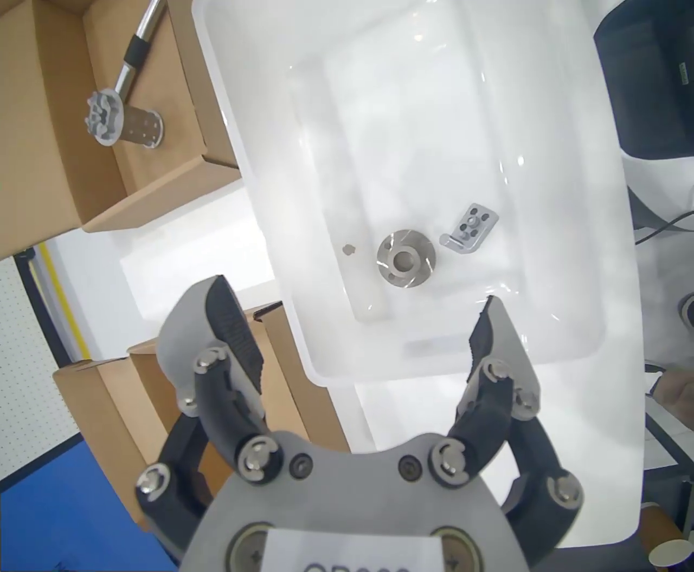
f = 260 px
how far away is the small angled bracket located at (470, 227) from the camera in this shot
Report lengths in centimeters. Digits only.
22.5

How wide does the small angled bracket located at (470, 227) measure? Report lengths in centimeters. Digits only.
2.6

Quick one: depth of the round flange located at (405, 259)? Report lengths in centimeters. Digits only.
24.3

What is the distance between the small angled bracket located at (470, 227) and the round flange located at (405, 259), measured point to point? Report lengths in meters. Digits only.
0.061

